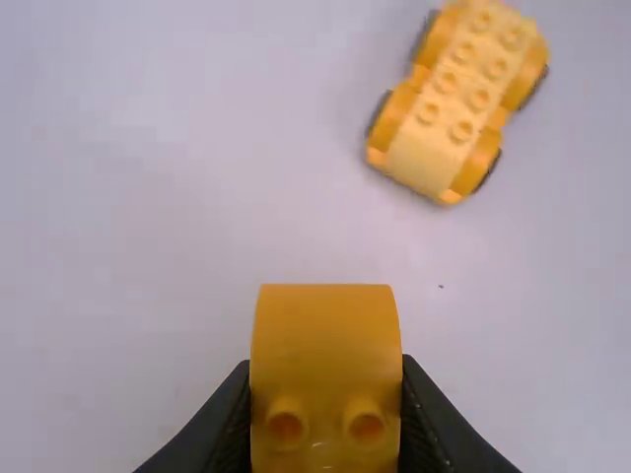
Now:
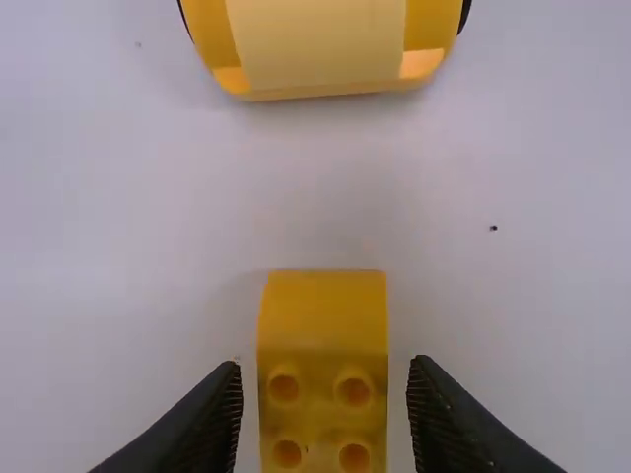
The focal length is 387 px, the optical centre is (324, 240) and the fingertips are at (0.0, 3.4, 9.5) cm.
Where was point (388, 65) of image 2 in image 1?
[438, 189]
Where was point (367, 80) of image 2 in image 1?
[427, 188]
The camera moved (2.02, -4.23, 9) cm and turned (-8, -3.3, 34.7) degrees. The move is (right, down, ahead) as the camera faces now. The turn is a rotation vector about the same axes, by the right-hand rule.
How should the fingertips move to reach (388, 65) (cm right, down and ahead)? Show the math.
Same point in image 1: (438, 189)
Lens distortion: small
Corrected for the turn = (438, 189) rotated by (8, 3.3, -34.7) degrees = (397, 68)
Disparity in x = 397 − 388 = 9 px, too small to triangulate
Depth ≈ 7.8 cm
Right of the camera = (x − centre x) × depth / focal length = (388 − 324) × 7.8 / 387 = 1.3 cm
Down from the camera = (y − centre y) × depth / focal length = (65 − 240) × 7.8 / 387 = -3.5 cm
From the fingertips = (right, down, depth) − fingertips = (1.3, -3.5, 7.8) − (0.0, 3.4, 9.5) = (1.3, -6.9, -1.7) cm
If I closed now, would that point be between the fingertips? no
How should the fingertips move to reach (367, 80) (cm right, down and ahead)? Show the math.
Same point in image 1: (427, 188)
Lens distortion: small, but the parallax is too slight for a reliable depth
Depth ≈ 8.2 cm
Right of the camera = (x − centre x) × depth / focal length = (367 − 324) × 8.2 / 387 = 0.9 cm
Down from the camera = (y − centre y) × depth / focal length = (80 − 240) × 8.2 / 387 = -3.4 cm
From the fingertips = (right, down, depth) − fingertips = (0.9, -3.4, 8.2) − (0.0, 3.4, 9.5) = (0.9, -6.8, -1.3) cm
If I closed now, would that point be between the fingertips? no
